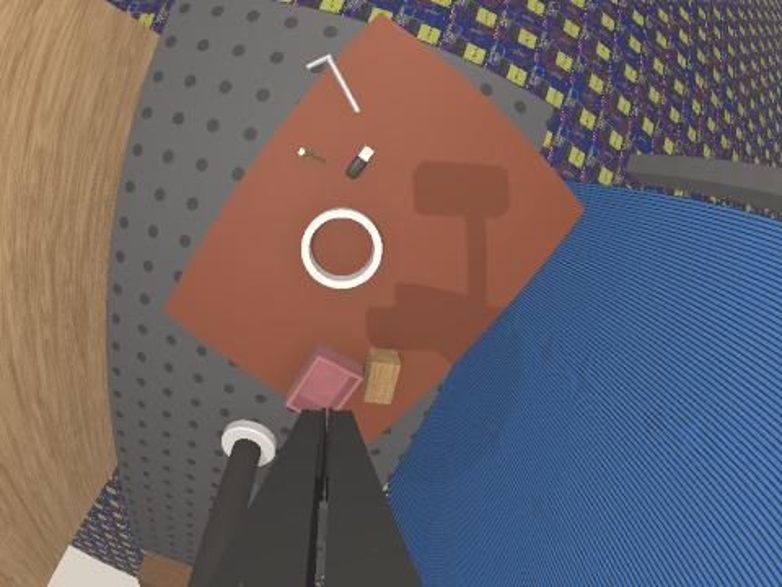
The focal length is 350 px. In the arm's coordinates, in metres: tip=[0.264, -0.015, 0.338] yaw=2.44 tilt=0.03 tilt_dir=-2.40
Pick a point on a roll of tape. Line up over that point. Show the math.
Roll of tape: at (333, 278)
Where the gripper would land: (338, 251)
Offset right in the image ≈ -0.006 m
Offset up in the image ≈ -0.030 m
Image right, in the arm's axes = (cos(yaw), sin(yaw)) = (cos(2.44), sin(2.44)) = (-0.764, 0.645)
Image up, in the arm's axes = (-sin(yaw), cos(yaw)) = (-0.645, -0.764)
Move = offset right * image right + offset up * image up = -0.006 * (-0.764, 0.645) + (-0.030) * (-0.645, -0.764) = (0.024, 0.019) m
Goal = tip + move = (0.264, -0.015) + (0.024, 0.019) = (0.288, 0.004) m
Length of the move = sqrt(0.024^2 + 0.019^2) = 0.031 m
Lined up already (within 0.02 m)? 0.031 >= 0.02, so no
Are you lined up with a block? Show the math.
Block: at (380, 375)
Where the gripper would land: (338, 251)
Offset right in the image ≈ 0.053 m
Offset up in the image ≈ -0.151 m
Image right, in the arm's axes = (cos(yaw), sin(yaw)) = (cos(2.44), sin(2.44)) = (-0.764, 0.645)
Image up, in the arm's axes = (-sin(yaw), cos(yaw)) = (-0.645, -0.764)
Move = offset right * image right + offset up * image up = 0.053 * (-0.764, 0.645) + (-0.151) * (-0.645, -0.764) = (0.057, 0.150) m
Goal = tip + move = (0.264, -0.015) + (0.057, 0.150) = (0.321, 0.135) m
Length of the move = sqrt(0.057^2 + 0.150^2) = 0.160 m
Lined up (within 0.02 m)? 0.160 >= 0.02, so no
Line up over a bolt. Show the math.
Bolt: at (311, 155)
Where the gripper would land: (338, 251)
Offset right in the image ≈ -0.031 m
Offset up in the image ≈ 0.115 m
Image right, in the arm's axes = (cos(yaw), sin(yaw)) = (cos(2.44), sin(2.44)) = (-0.764, 0.645)
Image up, in the arm's axes = (-sin(yaw), cos(yaw)) = (-0.645, -0.764)
Move = offset right * image right + offset up * image up = -0.031 * (-0.764, 0.645) + 0.115 * (-0.645, -0.764) = (-0.050, -0.108) m
Goal = tip + move = (0.264, -0.015) + (-0.050, -0.108) = (0.214, -0.123) m
Length of the move = sqrt((-0.050)^2 + (-0.108)^2) = 0.119 m
Lined up already (within 0.02 m)? 0.119 >= 0.02, so no
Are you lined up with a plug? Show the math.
Plug: at (359, 163)
Where the gripper would land: (338, 251)
Offset right in the image ≈ 0.023 m
Offset up in the image ≈ 0.106 m
Image right, in the arm's axes = (cos(yaw), sin(yaw)) = (cos(2.44), sin(2.44)) = (-0.764, 0.645)
Image up, in the arm's axes = (-sin(yaw), cos(yaw)) = (-0.645, -0.764)
Move = offset right * image right + offset up * image up = 0.023 * (-0.764, 0.645) + 0.106 * (-0.645, -0.764) = (-0.086, -0.066) m
Goal = tip + move = (0.264, -0.015) + (-0.086, -0.066) = (0.178, -0.081) m
Length of the move = sqrt((-0.086)^2 + (-0.066)^2) = 0.108 m
Lined up (within 0.02 m)? 0.108 >= 0.02, so no
